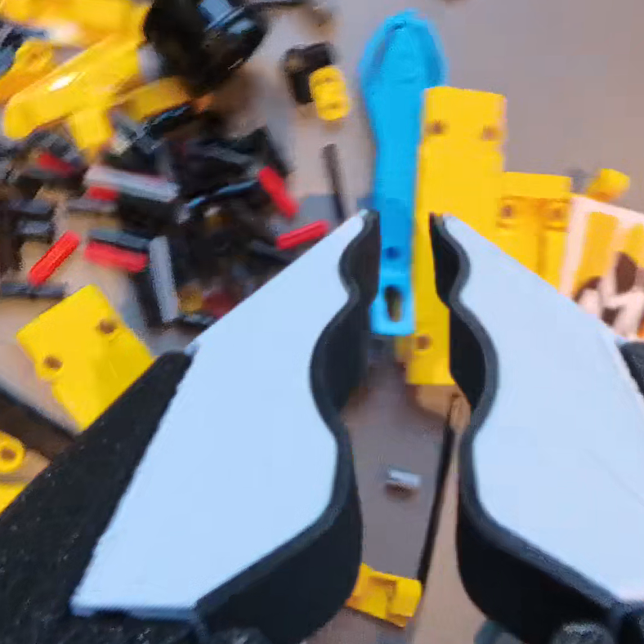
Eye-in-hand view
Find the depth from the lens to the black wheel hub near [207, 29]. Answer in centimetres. 16.8 centimetres
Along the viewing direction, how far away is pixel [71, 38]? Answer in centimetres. 18.8 centimetres
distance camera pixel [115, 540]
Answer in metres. 0.074 metres
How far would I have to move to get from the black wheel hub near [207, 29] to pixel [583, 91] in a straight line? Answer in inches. 5.0 inches
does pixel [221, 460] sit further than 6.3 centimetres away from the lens yes
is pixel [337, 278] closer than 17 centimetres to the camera yes
